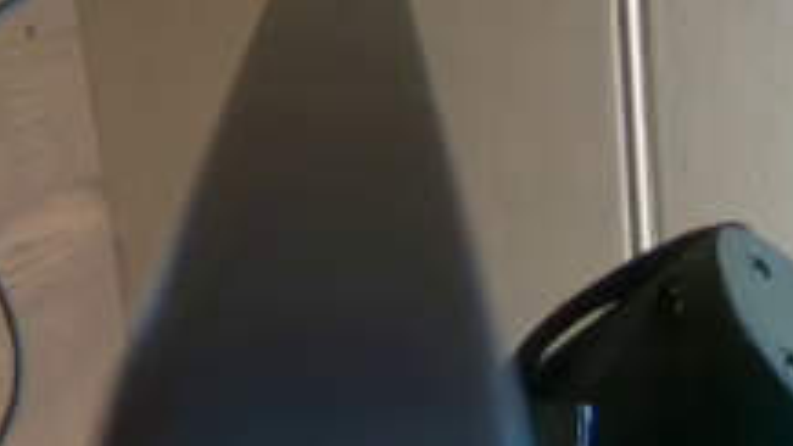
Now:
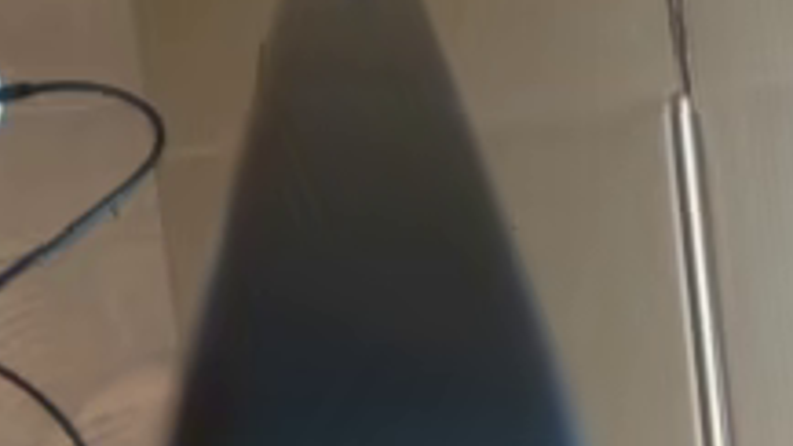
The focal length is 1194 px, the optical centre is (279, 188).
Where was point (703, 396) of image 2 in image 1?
[635, 223]
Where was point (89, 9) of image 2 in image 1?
out of view
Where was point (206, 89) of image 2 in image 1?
out of view
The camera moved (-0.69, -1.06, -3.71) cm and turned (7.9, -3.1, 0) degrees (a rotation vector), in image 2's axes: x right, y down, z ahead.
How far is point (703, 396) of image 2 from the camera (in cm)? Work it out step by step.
In image 1: (635, 223)
Lens distortion: small
Corrected for the turn = (635, 223) rotated by (-7.9, 3.1, 0) degrees = (712, 392)
Shift in x = 712 − 703 = 9 px, too small to triangulate
Depth by eye ≈ 97.5 cm
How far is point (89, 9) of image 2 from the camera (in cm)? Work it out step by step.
In image 1: out of view, so can't triangulate
Depth by eye ≈ 92.0 cm
